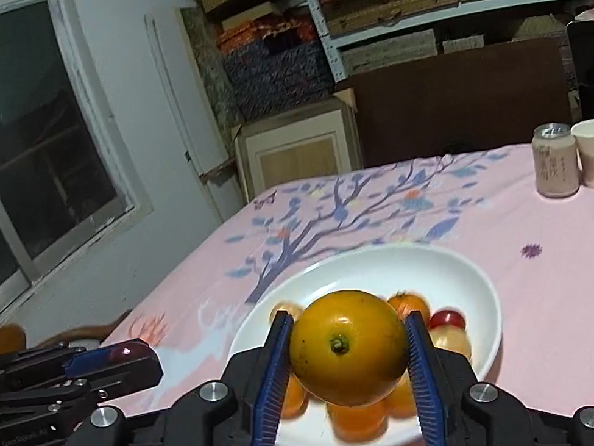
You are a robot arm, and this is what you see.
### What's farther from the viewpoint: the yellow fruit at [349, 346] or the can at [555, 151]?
can

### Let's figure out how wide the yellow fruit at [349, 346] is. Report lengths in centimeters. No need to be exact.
3

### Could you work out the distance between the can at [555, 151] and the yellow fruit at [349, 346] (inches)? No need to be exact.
18

